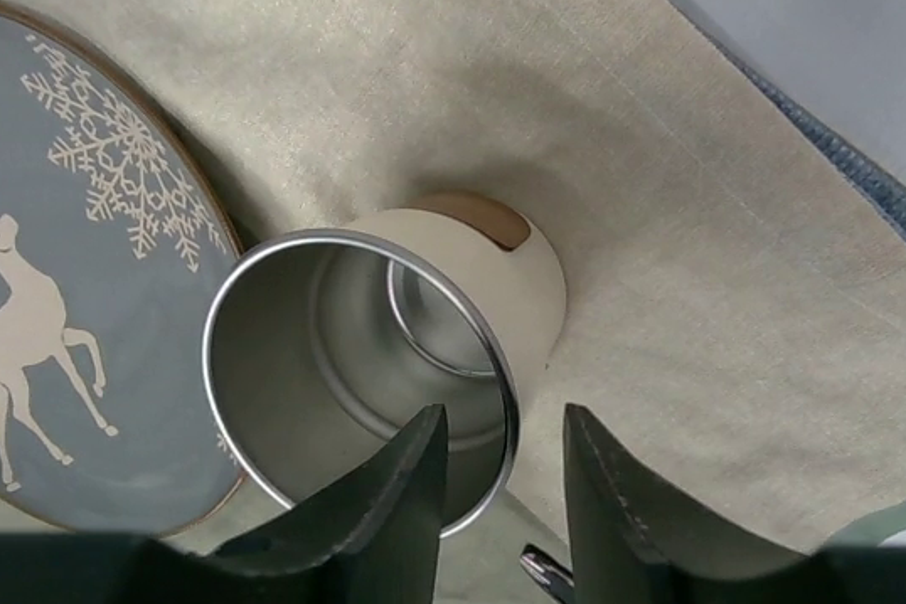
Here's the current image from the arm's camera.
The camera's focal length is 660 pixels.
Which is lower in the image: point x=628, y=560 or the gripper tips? In the image, point x=628, y=560 appears lower than the gripper tips.
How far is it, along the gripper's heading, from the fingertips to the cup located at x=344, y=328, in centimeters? Around 4.5 centimeters to go.
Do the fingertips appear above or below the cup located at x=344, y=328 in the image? The fingertips appear below the cup located at x=344, y=328 in the image.
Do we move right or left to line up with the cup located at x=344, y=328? Left, no doubt.
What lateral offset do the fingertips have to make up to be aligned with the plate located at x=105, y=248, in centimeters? 15.2 centimeters to the left, more or less.
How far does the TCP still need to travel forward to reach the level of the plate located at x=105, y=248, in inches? Close to 4.1 inches.
